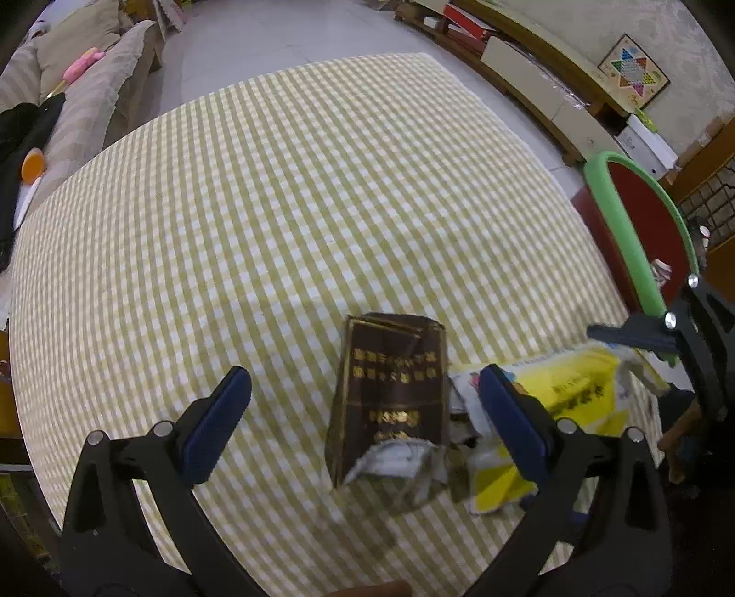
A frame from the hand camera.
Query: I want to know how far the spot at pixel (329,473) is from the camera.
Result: 0.102 meters.
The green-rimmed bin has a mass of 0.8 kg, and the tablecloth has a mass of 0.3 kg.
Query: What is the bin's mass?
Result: The green-rimmed bin has a mass of 0.8 kg.
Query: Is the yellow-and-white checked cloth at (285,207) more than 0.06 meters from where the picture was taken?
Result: Yes.
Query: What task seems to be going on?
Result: Wrappers seem to be getting cleared off the table, perhaps into the green-rimmed bin.
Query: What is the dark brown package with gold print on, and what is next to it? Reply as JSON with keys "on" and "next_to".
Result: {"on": "checked tablecloth", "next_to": "yellow and white wrapper"}
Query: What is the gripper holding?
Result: Nothing that can be seen.
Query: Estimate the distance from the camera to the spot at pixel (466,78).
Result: 0.991 meters.
